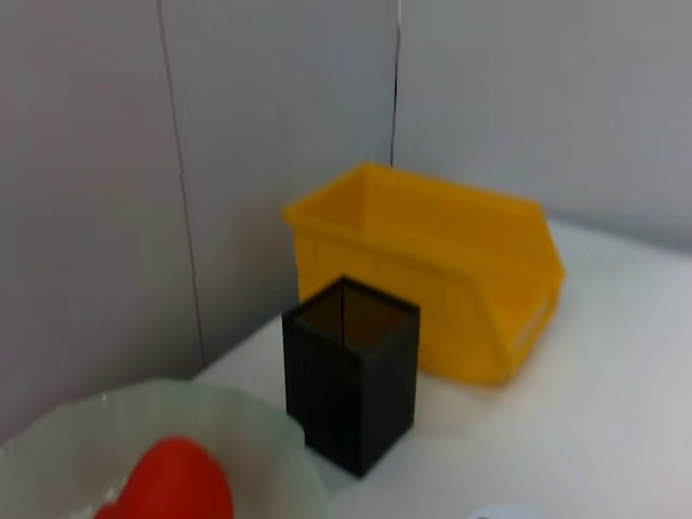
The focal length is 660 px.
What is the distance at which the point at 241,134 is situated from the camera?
60.3 centimetres

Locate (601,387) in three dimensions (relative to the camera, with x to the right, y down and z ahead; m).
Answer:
(0.219, 0.105, 0.554)

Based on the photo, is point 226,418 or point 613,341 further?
point 613,341

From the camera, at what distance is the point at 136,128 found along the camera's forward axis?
49.6 cm

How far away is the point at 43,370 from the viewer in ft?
1.598

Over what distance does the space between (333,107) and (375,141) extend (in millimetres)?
127

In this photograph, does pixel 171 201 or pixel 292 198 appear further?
pixel 292 198

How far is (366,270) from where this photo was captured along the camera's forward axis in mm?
551

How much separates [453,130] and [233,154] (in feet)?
1.184

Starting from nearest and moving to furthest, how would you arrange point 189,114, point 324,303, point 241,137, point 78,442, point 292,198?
point 78,442 → point 324,303 → point 189,114 → point 241,137 → point 292,198

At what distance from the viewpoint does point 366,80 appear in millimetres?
781

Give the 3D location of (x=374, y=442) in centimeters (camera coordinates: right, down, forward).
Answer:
(2.5, 12.7, 46.3)

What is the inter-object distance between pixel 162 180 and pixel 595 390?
39.5cm

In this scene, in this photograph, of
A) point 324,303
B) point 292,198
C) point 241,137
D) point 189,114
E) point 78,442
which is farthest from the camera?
point 292,198

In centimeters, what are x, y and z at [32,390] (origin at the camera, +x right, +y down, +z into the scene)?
(-22.3, 9.4, 48.5)

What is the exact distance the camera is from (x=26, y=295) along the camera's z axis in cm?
45.6

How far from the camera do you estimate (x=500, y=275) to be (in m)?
0.614

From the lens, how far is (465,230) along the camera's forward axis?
2.043ft

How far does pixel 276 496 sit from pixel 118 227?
0.236 meters

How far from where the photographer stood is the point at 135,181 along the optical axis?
509 millimetres

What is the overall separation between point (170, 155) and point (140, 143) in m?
0.034

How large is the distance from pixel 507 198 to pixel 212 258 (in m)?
0.275

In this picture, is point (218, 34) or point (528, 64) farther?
point (528, 64)
